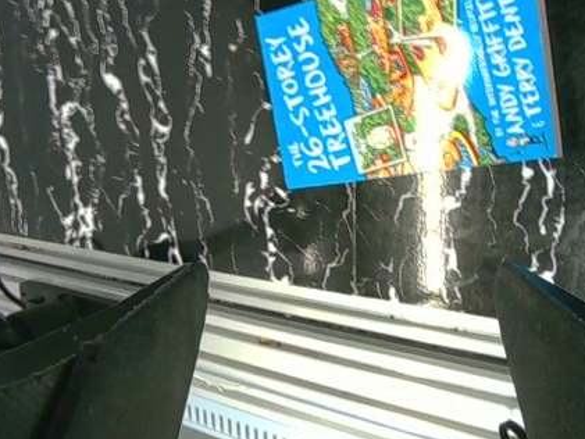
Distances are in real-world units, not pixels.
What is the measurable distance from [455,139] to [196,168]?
9.91 inches

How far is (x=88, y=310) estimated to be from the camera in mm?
629

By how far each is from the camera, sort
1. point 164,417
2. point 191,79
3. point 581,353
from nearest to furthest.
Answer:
point 581,353, point 164,417, point 191,79

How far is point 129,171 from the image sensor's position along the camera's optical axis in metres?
0.556

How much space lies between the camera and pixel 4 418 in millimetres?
70

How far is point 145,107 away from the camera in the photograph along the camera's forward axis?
1.723 ft

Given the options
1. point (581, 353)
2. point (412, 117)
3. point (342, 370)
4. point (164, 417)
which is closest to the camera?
point (581, 353)

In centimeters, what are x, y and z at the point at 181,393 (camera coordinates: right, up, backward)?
(-2.6, -4.1, -13.3)

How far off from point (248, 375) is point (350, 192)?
0.211m

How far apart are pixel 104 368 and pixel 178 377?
1.50 inches

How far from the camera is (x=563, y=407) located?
0.317 ft

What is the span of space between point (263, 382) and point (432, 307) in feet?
0.622

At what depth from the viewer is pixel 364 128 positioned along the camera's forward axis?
0.368 m

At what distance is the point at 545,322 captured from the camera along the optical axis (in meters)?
0.105

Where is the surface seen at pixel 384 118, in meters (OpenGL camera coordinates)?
(0.061, 0.067, -0.358)

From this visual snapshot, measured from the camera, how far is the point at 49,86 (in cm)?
60.8

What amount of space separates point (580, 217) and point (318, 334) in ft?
0.756

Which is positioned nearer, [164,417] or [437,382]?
[164,417]

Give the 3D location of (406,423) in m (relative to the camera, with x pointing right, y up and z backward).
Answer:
(0.088, -0.158, -0.417)

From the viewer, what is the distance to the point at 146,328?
0.111 metres

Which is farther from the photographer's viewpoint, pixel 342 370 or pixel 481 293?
pixel 342 370

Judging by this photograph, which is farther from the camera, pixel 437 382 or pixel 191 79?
pixel 191 79

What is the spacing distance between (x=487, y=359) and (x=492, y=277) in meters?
0.062
